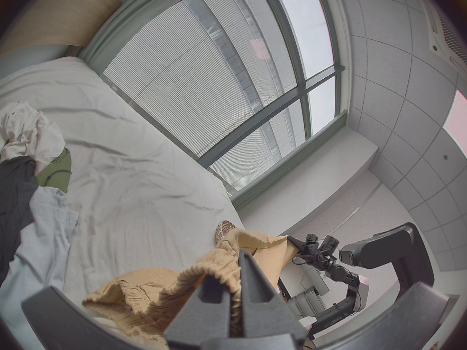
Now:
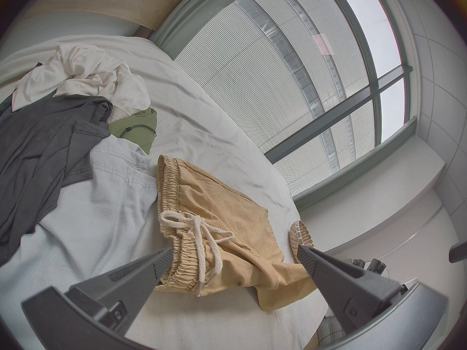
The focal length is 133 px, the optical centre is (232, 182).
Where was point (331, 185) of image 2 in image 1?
[267, 180]
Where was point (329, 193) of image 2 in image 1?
[267, 187]
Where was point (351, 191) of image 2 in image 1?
[286, 182]
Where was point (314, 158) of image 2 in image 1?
[247, 158]
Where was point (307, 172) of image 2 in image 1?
[242, 171]
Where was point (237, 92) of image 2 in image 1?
[163, 103]
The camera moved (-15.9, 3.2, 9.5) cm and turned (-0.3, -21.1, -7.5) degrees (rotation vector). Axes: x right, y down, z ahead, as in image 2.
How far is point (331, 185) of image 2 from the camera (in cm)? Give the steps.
Match in image 1: (267, 180)
Lens distortion: too large to triangulate
Depth by eye ≈ 165.7 cm
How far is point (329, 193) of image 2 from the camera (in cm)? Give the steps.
Match in image 1: (267, 187)
Lens distortion: too large to triangulate
Depth by eye ≈ 174.5 cm
